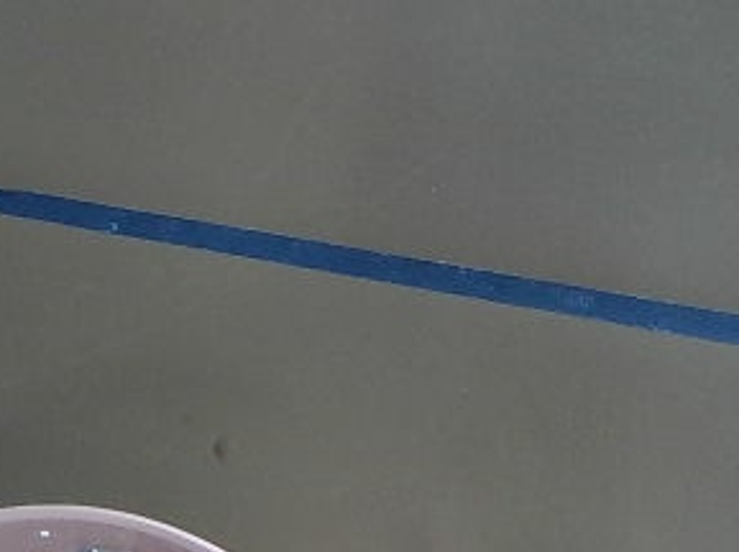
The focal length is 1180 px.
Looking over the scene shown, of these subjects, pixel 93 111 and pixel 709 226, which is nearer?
pixel 709 226

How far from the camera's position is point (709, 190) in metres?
0.402

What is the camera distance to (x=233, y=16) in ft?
1.443

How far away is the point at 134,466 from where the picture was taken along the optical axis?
420mm

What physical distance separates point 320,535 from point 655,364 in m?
0.128

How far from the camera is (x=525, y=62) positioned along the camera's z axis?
41.9 centimetres

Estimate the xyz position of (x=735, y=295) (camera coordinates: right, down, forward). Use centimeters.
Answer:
(12.3, 0.6, 39.5)

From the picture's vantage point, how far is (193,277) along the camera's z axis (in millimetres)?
427

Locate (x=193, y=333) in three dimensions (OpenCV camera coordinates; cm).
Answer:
(-6.3, 2.1, 42.4)

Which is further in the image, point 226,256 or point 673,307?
point 226,256

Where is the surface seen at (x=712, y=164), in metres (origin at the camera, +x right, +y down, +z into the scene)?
(0.117, -0.038, 0.403)

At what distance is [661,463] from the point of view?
0.391 m

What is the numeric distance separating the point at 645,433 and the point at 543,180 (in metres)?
0.094

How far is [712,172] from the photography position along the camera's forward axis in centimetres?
40.3

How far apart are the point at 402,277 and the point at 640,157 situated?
9.2 centimetres

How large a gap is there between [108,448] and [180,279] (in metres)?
0.065

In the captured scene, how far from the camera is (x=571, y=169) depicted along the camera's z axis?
411 millimetres

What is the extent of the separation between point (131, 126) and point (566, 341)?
17.8 centimetres

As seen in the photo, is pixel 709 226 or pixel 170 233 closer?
pixel 709 226

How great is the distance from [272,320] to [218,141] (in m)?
0.069

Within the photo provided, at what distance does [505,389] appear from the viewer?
1.322 ft
